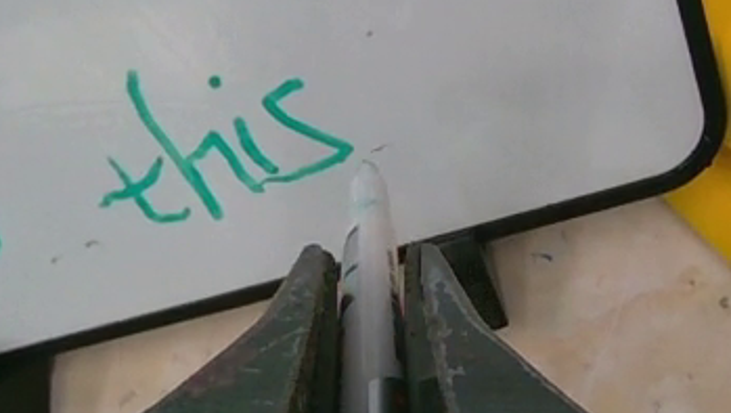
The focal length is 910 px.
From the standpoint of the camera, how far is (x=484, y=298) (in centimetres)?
25.9

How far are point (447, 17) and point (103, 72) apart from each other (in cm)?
9.3

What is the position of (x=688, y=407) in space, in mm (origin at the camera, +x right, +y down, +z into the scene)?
(89, 55, 250)

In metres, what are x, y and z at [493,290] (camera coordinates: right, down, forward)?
(0.036, 0.023, 0.258)

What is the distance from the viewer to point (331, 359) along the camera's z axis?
0.333 feet

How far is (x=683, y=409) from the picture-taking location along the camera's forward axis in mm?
251

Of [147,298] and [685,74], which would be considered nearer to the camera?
[685,74]

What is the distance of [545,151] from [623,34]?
3.7 centimetres

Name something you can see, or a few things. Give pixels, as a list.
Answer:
- marker (365,240)

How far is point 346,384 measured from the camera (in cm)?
10.4

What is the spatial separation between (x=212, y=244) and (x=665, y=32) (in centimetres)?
13.8

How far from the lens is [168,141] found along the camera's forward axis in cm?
25.1

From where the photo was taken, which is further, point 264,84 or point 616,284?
point 616,284

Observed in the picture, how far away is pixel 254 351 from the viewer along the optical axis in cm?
9.9

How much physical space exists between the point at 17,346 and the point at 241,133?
11.0 cm

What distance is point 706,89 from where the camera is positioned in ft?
0.731

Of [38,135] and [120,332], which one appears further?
[120,332]

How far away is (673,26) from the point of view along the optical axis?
0.216m
